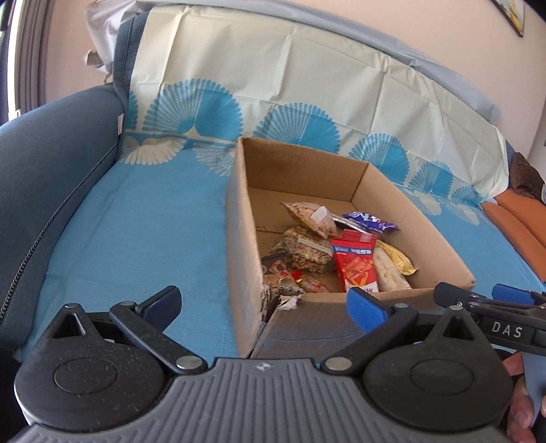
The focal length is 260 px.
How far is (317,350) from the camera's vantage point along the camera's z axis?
8.95 inches

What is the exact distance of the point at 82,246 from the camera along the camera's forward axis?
0.999 feet

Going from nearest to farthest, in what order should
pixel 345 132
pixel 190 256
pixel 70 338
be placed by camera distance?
pixel 70 338 < pixel 190 256 < pixel 345 132

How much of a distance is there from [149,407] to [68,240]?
383 mm

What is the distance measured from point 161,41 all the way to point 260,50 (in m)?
0.267

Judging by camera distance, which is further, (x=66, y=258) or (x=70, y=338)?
(x=66, y=258)

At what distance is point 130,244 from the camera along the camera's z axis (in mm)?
336

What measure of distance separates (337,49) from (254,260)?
2.305 ft

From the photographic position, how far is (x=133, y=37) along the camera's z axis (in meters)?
0.459

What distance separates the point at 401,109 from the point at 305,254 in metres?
0.687

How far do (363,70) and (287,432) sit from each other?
83.0cm

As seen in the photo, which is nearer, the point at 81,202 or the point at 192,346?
the point at 192,346

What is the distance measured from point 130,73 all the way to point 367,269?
2.301ft

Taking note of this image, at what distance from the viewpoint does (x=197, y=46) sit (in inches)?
20.29

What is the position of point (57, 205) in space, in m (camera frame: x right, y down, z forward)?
(-0.322, -0.036, 0.295)

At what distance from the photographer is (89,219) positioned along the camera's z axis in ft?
1.149

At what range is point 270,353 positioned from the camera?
21.8 centimetres

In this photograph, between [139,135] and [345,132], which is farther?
[345,132]

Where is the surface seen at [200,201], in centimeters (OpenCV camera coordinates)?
(-12.1, -5.0, 46.2)

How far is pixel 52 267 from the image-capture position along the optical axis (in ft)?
0.842

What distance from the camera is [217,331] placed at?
0.271 metres

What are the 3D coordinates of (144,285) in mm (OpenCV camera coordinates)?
(-152, 72, 290)

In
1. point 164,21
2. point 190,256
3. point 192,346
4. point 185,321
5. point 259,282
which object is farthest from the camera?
point 164,21
